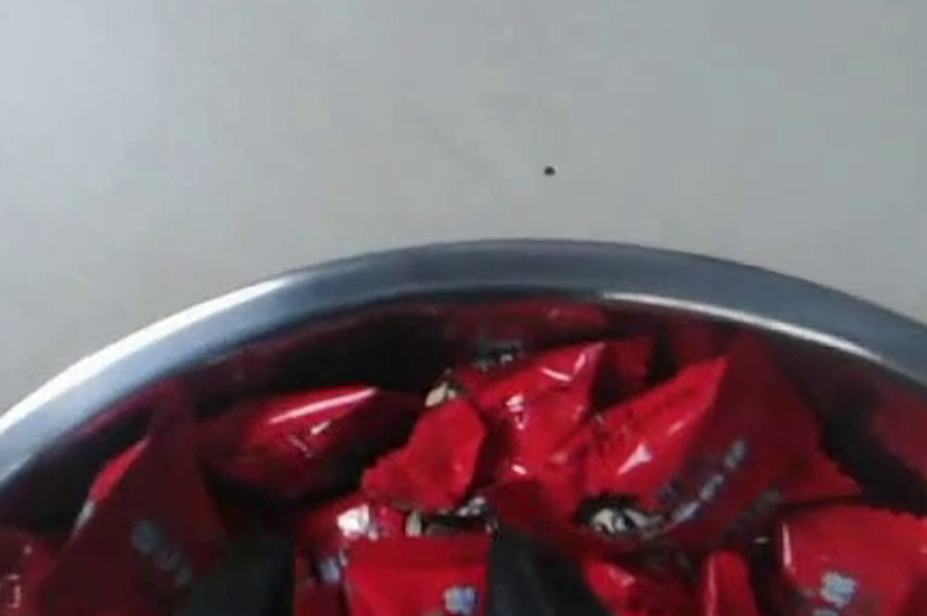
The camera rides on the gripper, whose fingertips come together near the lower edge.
delta to the steel bowl at <371, 315> (gripper frame) - left by 0.002 m, then up by 0.022 m, then forward by 0.035 m
